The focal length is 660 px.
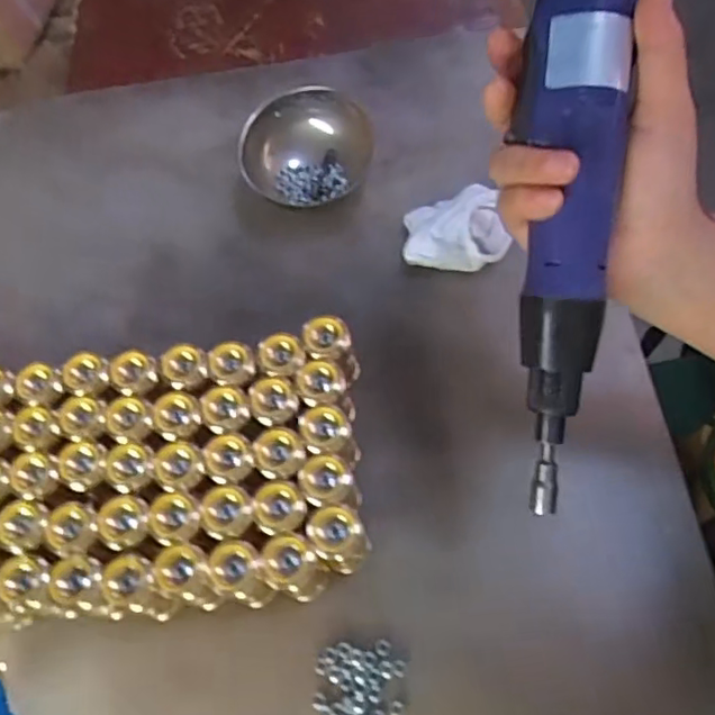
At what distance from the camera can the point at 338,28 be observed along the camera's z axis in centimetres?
64.9

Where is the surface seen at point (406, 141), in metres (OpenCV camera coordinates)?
(0.043, -0.188, 0.571)

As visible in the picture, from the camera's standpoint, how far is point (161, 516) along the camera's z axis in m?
0.39

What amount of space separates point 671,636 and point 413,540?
0.531ft

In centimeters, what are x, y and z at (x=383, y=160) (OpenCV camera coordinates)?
(2.3, -17.0, 56.5)

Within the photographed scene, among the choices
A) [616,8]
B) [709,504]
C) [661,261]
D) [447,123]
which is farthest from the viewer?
[447,123]

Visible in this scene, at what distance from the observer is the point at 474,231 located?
488 mm

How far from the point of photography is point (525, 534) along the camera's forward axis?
420mm

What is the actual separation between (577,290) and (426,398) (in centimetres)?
20.2

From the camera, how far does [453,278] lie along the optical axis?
19.89 inches

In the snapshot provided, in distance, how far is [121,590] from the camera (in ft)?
1.24

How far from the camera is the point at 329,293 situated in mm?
513

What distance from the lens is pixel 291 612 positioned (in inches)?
16.24

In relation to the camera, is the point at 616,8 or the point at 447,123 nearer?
the point at 616,8

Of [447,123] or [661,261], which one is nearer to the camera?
[661,261]

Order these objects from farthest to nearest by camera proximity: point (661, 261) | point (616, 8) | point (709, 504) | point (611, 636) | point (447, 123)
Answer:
point (447, 123) → point (709, 504) → point (611, 636) → point (661, 261) → point (616, 8)

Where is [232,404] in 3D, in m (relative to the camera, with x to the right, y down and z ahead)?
(-0.082, 0.031, 0.431)

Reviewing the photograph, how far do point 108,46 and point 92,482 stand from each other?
47.5 cm

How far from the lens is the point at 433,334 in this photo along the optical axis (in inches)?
19.66

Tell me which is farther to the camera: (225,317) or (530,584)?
(225,317)

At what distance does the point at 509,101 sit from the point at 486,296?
21.1 cm

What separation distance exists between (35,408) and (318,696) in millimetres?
259

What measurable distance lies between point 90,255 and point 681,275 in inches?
17.67
